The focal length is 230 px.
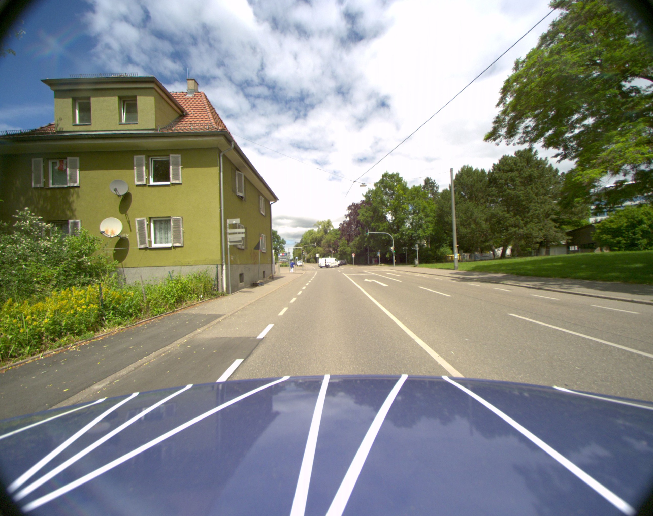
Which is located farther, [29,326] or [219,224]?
[219,224]

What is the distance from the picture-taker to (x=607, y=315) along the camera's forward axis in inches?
242

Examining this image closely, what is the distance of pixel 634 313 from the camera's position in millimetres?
6243

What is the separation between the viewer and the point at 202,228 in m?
9.94

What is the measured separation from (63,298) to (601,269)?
2488 cm

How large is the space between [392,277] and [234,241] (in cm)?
1338

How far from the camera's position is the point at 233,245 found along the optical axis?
10.1 m

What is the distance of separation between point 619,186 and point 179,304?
75.6 feet

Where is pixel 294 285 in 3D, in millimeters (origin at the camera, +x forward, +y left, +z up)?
(15246, 2198, -1685)

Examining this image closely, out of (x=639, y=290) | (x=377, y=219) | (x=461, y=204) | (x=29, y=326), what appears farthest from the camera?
(x=377, y=219)

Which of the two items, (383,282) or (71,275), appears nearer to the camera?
(71,275)

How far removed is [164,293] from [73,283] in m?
2.24

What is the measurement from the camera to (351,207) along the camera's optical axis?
75.1m

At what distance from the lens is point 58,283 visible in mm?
6077

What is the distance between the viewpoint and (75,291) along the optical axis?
6.24 meters

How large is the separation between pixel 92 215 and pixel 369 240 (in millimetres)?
43993

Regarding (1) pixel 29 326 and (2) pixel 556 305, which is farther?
(2) pixel 556 305

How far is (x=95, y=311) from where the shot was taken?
5291 mm

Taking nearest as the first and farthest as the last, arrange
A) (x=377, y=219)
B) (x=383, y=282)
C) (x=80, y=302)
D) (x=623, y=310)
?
(x=80, y=302) → (x=623, y=310) → (x=383, y=282) → (x=377, y=219)

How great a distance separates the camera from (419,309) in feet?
23.6

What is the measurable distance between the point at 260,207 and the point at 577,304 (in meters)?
16.4

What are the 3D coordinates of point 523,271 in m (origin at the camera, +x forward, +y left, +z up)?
(16.49, -14.05, -0.81)

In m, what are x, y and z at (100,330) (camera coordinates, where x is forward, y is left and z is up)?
(5.12, 5.07, -1.57)
